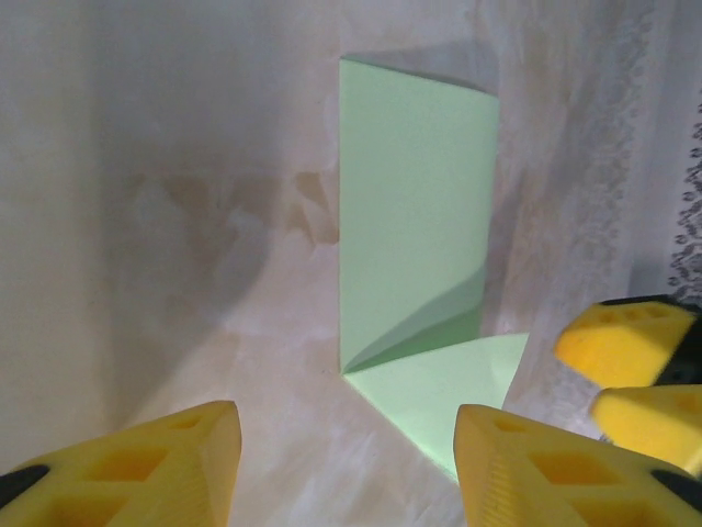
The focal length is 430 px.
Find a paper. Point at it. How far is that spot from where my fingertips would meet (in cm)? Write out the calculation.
Where the fingertips would meet: at (347, 424), depth ~ 9.4 cm
Paper: at (418, 134), depth ~ 15.5 cm
Ahead = object depth - fingertip depth = 15.5 - 9.4 = 6.1 cm
Right of the fingertips ~ 2.6 cm
Down from the fingertips ~ -8.2 cm
Distance = sqrt(ahead**2 + right**2 + down**2) = sqrt(6.1**2 + 2.6**2 + (-8.2)**2) = 10.5 cm
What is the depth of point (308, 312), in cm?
12.7
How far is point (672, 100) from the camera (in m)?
0.596
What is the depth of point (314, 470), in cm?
13.9
